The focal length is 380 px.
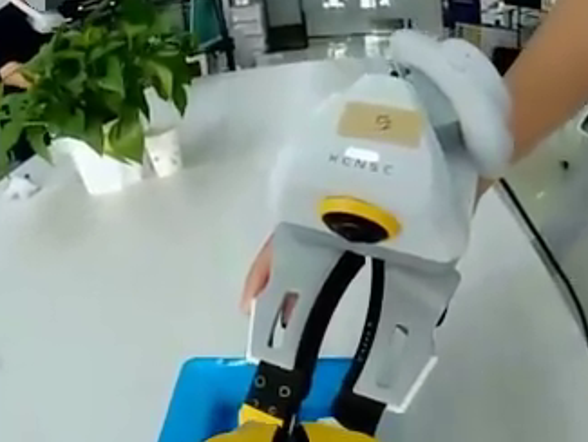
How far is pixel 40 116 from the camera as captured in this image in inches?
18.76

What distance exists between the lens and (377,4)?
204.81 inches

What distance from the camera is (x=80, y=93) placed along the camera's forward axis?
0.481m

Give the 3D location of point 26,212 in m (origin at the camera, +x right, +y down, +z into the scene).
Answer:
(-0.530, -0.028, 0.627)

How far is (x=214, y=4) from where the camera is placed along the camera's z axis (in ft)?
5.189

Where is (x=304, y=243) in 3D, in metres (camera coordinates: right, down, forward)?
(0.005, 0.010, 0.172)

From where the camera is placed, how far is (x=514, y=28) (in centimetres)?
407.6

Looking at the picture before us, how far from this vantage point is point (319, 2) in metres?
5.296

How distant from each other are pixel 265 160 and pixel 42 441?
0.540 m

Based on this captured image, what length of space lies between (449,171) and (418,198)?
0.017 meters

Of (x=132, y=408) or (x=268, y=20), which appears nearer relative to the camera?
(x=132, y=408)

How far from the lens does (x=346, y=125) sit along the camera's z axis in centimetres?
11.5

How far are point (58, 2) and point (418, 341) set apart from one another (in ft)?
5.372

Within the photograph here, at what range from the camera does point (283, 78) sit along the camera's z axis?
53.07 inches

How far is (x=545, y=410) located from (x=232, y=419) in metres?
0.234

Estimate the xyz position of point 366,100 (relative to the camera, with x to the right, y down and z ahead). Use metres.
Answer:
(0.024, -0.040, 0.120)

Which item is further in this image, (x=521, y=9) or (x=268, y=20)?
(x=268, y=20)

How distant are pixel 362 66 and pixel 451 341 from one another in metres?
1.337

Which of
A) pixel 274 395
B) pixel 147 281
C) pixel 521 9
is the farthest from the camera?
pixel 521 9

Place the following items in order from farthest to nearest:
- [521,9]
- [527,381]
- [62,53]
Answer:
[521,9], [62,53], [527,381]

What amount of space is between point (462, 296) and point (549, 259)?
0.129 m

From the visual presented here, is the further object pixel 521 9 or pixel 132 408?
pixel 521 9

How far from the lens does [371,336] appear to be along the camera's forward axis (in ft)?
0.501
